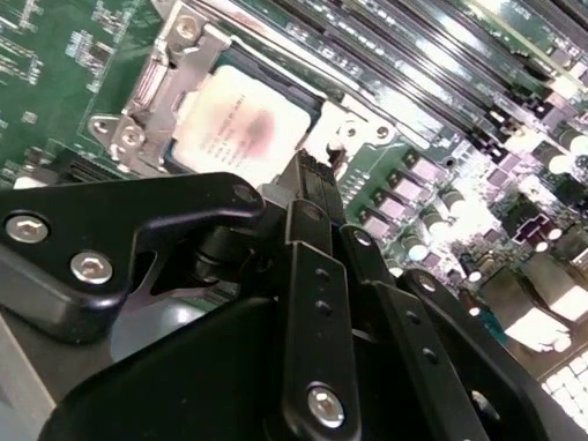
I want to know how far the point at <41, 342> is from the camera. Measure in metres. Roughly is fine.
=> 0.07
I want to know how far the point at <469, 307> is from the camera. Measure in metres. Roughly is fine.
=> 0.22
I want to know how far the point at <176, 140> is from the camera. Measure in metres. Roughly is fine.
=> 0.17
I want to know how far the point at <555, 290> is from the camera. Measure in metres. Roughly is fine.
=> 0.20
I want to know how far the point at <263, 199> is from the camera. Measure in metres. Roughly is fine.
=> 0.12
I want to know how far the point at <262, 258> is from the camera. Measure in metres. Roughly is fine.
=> 0.11
